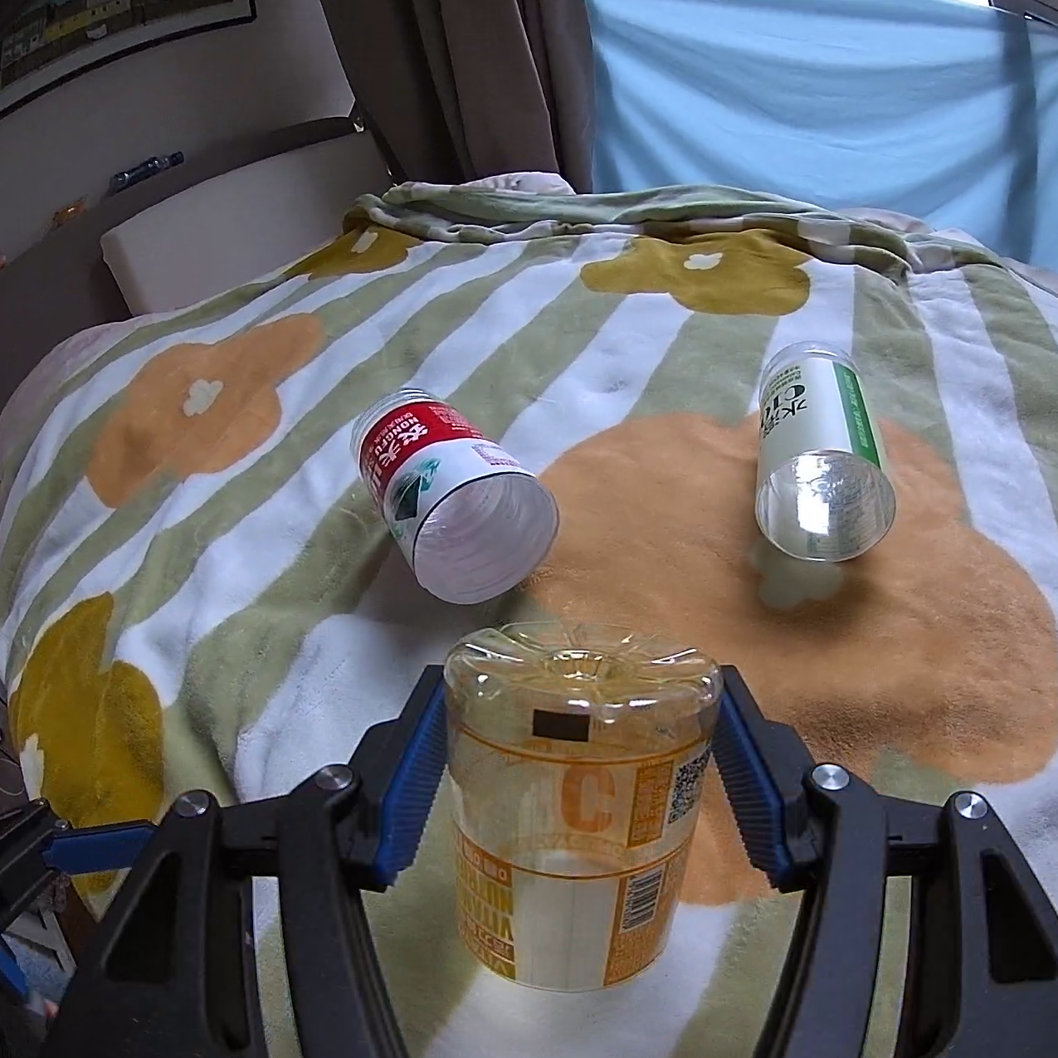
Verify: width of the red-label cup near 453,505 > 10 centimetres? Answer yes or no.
No.
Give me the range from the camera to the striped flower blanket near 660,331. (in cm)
38.2 centimetres.
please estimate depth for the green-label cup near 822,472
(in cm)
18.9 centimetres.
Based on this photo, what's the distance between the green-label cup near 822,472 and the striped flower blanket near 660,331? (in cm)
24.3 centimetres.
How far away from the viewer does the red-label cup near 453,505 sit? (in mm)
185 millimetres.
